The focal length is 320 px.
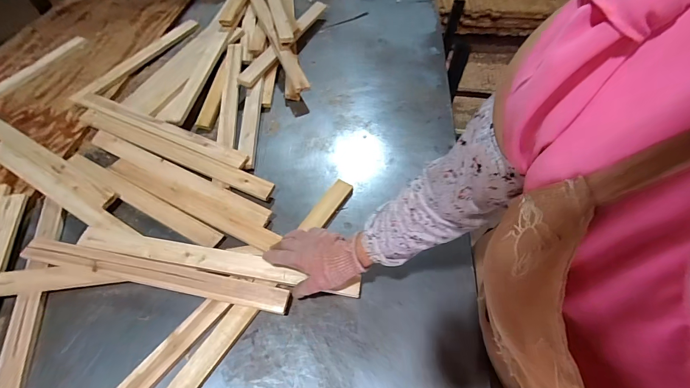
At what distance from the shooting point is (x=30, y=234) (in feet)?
2.141

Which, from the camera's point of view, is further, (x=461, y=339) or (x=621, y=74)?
(x=461, y=339)

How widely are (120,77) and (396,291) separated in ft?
3.151

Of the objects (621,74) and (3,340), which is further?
(3,340)

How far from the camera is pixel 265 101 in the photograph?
85.2cm

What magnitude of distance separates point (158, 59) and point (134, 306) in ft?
2.568

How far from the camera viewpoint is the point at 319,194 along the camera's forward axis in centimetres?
70.5

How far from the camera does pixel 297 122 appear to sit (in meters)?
0.833

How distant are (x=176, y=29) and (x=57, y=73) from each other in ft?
1.207

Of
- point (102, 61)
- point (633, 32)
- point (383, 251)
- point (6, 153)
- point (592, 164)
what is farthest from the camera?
point (102, 61)

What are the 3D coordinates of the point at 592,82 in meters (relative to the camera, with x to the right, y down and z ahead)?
(0.134, -0.060, 0.172)

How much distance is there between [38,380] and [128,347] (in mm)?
124

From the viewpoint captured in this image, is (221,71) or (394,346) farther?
(221,71)

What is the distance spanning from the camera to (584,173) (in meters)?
0.185

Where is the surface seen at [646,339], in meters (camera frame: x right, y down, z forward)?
(0.159, 0.077, 0.169)

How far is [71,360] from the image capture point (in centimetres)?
51.1

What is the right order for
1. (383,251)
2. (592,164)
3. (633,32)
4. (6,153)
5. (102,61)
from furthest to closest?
(102,61), (6,153), (383,251), (592,164), (633,32)

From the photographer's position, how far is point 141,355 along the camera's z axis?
0.520 meters

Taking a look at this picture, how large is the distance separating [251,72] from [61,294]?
0.641 m

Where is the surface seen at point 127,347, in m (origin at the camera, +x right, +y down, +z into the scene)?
(-0.359, 0.253, 0.526)

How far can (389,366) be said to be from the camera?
20.16 inches

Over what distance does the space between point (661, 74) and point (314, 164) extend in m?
0.644

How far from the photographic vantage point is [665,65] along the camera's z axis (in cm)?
14.6
